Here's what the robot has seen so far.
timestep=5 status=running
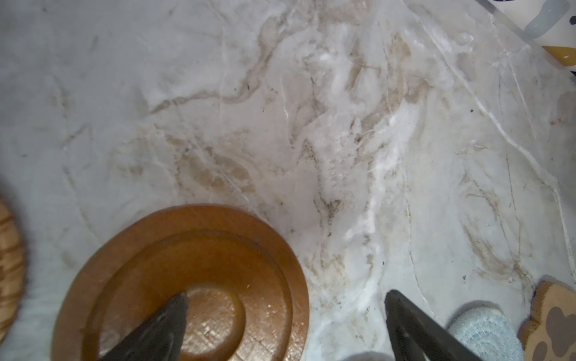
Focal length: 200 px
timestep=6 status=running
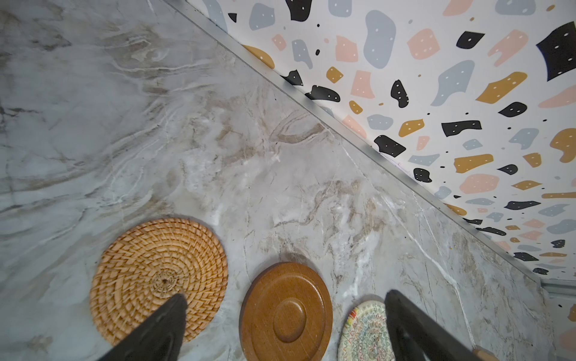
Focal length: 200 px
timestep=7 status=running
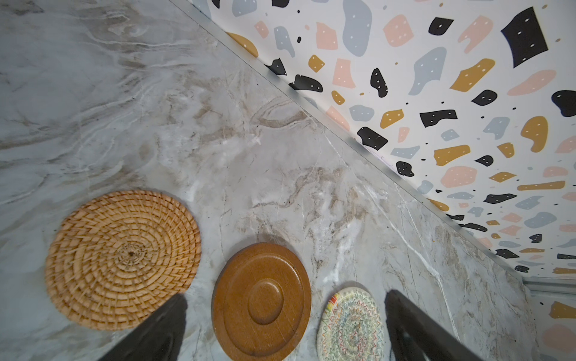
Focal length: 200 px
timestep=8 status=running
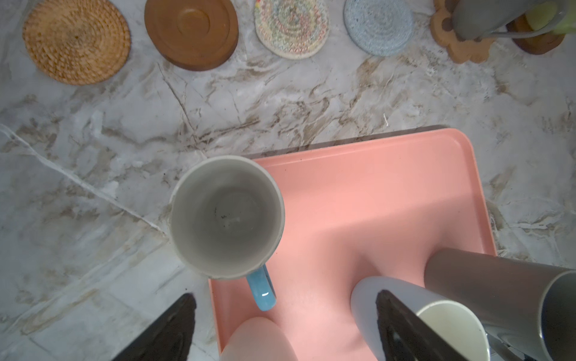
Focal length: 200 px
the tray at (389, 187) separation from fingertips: 10 inches
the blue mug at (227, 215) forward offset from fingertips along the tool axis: 6 inches
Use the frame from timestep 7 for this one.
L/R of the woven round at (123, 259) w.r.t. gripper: left
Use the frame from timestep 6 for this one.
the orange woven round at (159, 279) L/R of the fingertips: left
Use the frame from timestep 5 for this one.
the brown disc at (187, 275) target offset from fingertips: 2 inches to the left / 0 inches up / 0 inches forward
